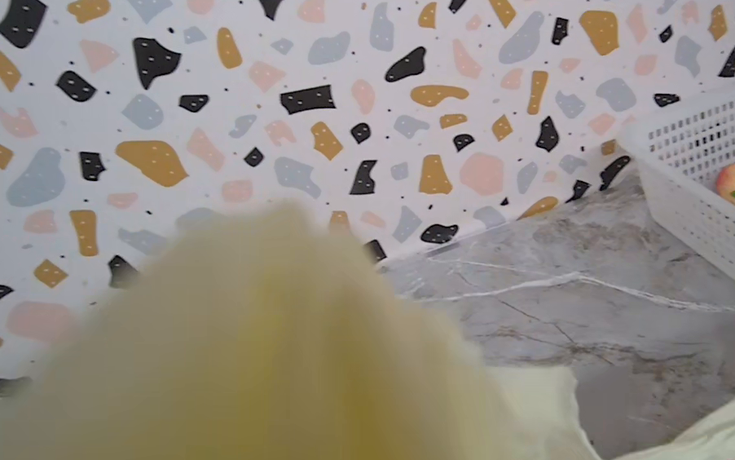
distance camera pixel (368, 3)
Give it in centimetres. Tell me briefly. Approximately 54.9 cm.
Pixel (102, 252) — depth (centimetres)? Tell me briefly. Somewhere near 61.5 cm.
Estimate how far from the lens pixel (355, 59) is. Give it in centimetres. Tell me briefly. Somewhere near 57.1 cm.
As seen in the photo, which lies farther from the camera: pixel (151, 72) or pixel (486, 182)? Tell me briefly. That's pixel (486, 182).
